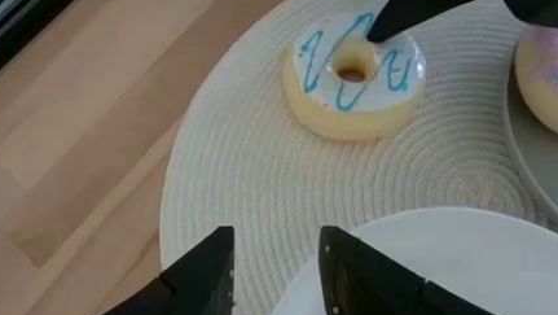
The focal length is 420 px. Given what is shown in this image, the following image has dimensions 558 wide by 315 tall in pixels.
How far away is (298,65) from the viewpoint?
259mm

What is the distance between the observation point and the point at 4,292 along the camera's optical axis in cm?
22.2

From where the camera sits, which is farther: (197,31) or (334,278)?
(197,31)

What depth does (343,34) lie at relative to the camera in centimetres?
26.7

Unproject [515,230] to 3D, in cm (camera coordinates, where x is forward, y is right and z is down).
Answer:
(21.3, 11.3, 3.5)

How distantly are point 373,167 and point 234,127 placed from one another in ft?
0.279

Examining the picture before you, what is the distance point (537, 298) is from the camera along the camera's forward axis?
20.9 centimetres

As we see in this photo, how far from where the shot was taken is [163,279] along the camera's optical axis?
0.072 m

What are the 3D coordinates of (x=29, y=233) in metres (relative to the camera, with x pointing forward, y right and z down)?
(0.236, -0.151, 0.046)

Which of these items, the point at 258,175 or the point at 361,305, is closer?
the point at 361,305

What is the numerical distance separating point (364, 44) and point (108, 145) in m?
0.171

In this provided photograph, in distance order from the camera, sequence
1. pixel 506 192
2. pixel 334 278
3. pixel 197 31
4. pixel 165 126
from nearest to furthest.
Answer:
pixel 334 278
pixel 506 192
pixel 165 126
pixel 197 31

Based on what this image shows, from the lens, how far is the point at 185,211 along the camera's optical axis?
0.237 m

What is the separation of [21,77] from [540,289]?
338mm

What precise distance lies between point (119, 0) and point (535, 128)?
0.284m

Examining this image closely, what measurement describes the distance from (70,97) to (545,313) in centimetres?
29.8

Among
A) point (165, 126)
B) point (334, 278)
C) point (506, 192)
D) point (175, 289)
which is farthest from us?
point (165, 126)

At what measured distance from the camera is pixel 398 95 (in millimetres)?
249

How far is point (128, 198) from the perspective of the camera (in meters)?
0.244

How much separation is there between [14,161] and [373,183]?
0.225m

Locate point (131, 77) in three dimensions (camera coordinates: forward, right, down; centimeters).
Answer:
(28.0, -10.1, -5.5)

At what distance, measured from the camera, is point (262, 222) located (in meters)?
0.235

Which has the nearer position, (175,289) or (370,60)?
(175,289)
